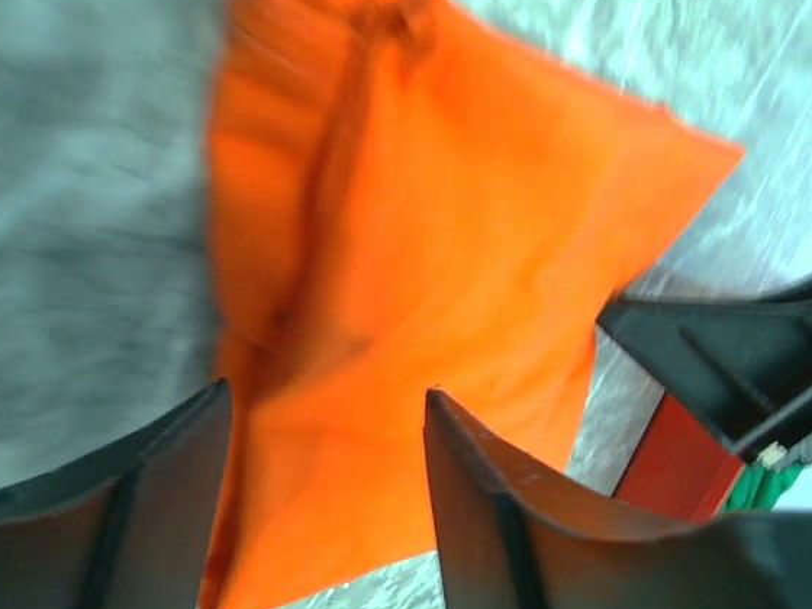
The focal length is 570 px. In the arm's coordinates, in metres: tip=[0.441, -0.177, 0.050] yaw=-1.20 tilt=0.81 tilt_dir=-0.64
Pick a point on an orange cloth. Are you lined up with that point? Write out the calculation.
Orange cloth: at (435, 197)
Spot straight below the gripper: (291, 374)
Offset right in the image ≈ 0.042 m
Offset up in the image ≈ 0.046 m
Image right, in the arm's axes = (cos(yaw), sin(yaw)) = (cos(-1.20), sin(-1.20)) = (0.362, -0.932)
Image up, in the arm's axes = (-sin(yaw), cos(yaw)) = (0.932, 0.362)
Move = offset right × image right + offset up × image up = 0.042 × (0.362, -0.932) + 0.046 × (0.932, 0.362) = (0.058, -0.022) m
New position = tip + move = (0.441, -0.177) + (0.058, -0.022) = (0.499, -0.199) m
Length of the move = √(0.058² + (-0.022)²) = 0.062 m
Lined up (within 0.02 m)? 0.062 ≥ 0.02, so no
